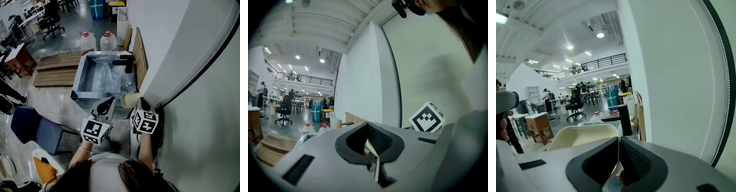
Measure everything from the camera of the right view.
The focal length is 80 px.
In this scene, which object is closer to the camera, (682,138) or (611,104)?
(682,138)

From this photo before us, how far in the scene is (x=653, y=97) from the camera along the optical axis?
15.1 cm

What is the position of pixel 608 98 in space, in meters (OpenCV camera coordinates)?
(-0.297, 0.093, 3.044)

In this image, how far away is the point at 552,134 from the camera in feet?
6.162

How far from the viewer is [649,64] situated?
0.138 meters

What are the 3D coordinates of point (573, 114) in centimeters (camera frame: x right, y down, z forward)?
(-160.5, 69.5, 289.5)

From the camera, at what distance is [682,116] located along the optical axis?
0.145m

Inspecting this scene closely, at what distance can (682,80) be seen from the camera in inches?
5.11

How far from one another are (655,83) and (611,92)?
2.834 meters

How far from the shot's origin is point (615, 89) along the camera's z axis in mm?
2996

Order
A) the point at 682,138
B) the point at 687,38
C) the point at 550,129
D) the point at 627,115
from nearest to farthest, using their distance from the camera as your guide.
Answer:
the point at 687,38 < the point at 682,138 < the point at 627,115 < the point at 550,129

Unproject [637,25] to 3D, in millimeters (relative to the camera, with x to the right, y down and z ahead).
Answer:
(41, -139, 128)

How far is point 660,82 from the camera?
139 mm

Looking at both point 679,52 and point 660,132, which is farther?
point 660,132

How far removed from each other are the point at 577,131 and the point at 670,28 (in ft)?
0.894

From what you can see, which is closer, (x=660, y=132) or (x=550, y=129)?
(x=660, y=132)

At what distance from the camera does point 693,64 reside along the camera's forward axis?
0.118 meters

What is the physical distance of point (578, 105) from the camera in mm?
2673

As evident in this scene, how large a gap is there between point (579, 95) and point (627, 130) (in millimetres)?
2669

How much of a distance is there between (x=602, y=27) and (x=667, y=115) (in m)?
6.811

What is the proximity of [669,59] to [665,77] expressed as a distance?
3.7cm

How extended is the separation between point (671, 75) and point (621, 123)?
375mm

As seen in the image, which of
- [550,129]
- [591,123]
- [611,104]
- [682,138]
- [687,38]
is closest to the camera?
[687,38]
